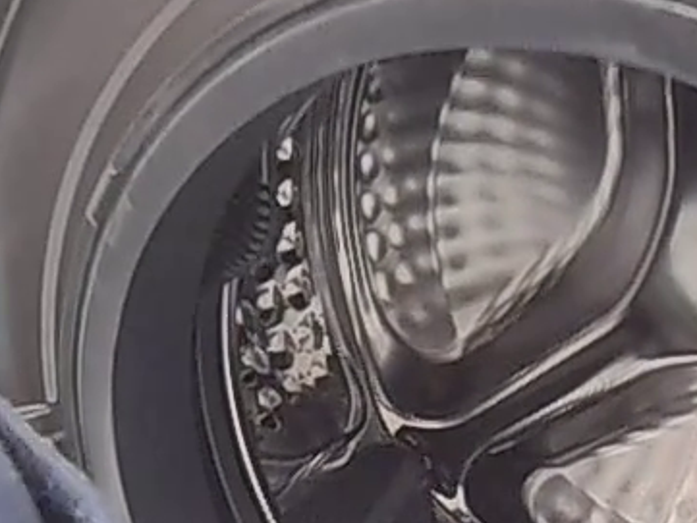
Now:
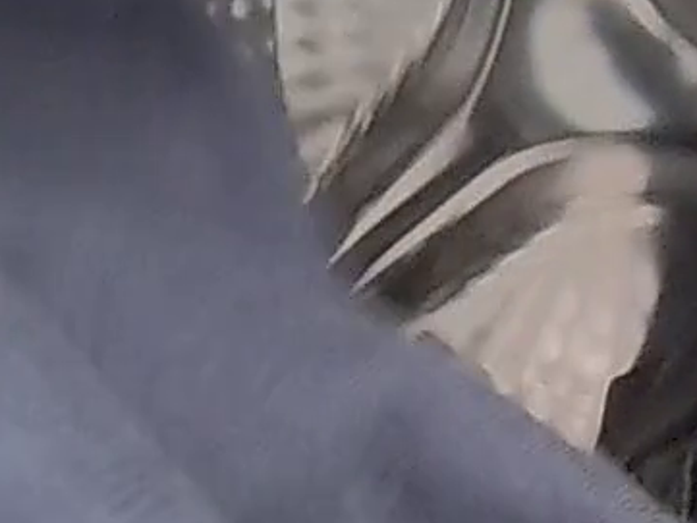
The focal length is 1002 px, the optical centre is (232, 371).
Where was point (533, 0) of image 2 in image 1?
[681, 225]
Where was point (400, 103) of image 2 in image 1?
[559, 287]
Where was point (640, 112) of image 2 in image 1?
out of view
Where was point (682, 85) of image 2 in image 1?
out of view
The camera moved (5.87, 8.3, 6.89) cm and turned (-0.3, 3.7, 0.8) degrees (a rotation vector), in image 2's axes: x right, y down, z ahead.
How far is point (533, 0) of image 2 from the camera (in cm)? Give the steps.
Match in image 1: (681, 225)
Lens distortion: too large to triangulate
Depth by eye: about 40.8 cm
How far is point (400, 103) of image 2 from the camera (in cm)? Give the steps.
Match in image 1: (559, 287)
Lens distortion: too large to triangulate
Depth by eye: about 47.2 cm
